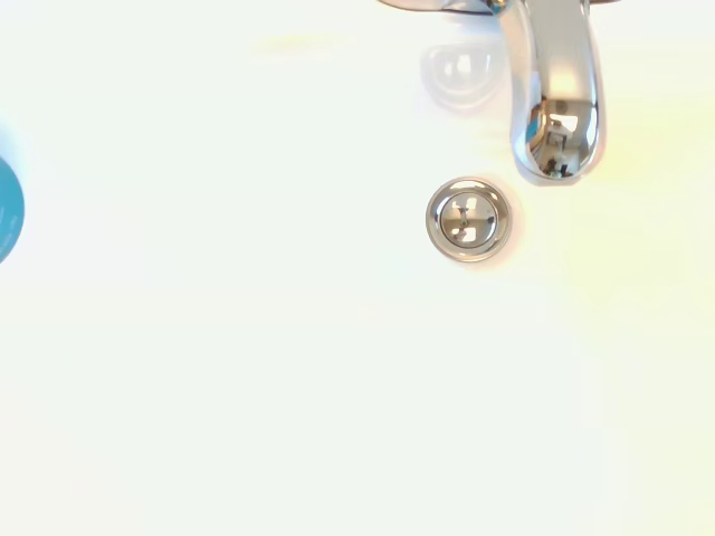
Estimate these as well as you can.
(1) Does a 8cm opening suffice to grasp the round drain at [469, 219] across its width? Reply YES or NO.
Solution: YES
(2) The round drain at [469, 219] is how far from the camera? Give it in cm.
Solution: About 45.2cm
